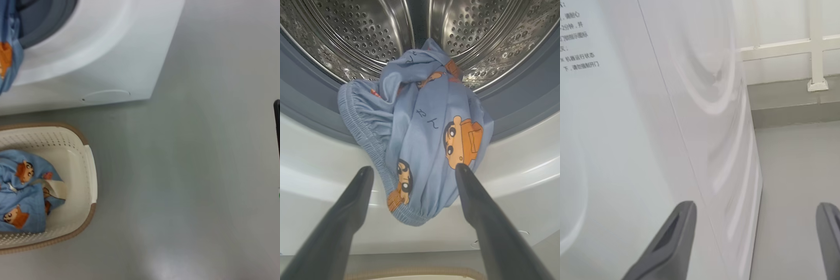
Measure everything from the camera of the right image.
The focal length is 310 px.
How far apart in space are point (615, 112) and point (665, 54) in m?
0.078

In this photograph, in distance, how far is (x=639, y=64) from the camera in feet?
0.828

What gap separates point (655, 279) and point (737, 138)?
47.6 cm

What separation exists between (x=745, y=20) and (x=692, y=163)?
890mm

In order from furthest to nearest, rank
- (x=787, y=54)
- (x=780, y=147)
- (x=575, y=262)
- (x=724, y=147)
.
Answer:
(x=787, y=54) > (x=780, y=147) > (x=724, y=147) > (x=575, y=262)

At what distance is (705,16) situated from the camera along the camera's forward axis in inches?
16.74

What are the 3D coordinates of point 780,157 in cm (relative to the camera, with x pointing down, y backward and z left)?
(5.1, -90.4, -24.2)

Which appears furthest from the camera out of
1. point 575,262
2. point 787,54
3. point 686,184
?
point 787,54

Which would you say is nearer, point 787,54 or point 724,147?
point 724,147

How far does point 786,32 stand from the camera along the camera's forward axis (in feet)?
3.525

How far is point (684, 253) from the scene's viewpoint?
0.289 feet

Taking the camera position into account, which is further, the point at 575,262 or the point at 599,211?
the point at 575,262

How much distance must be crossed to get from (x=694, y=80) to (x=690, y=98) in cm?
2.8

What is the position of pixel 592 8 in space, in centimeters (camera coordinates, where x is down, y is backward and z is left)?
(-8.3, -22.1, 6.8)

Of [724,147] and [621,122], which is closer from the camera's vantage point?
[621,122]

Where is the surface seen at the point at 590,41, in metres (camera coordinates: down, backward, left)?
(-0.066, -0.232, 0.073)

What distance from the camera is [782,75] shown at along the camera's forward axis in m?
1.183

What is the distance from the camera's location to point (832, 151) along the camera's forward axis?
33.80 inches

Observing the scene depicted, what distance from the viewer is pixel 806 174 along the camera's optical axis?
794mm

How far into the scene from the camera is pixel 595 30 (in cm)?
22.7

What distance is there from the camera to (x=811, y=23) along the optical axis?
1.011 m

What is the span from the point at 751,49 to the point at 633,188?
3.017ft

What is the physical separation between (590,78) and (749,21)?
3.120 ft
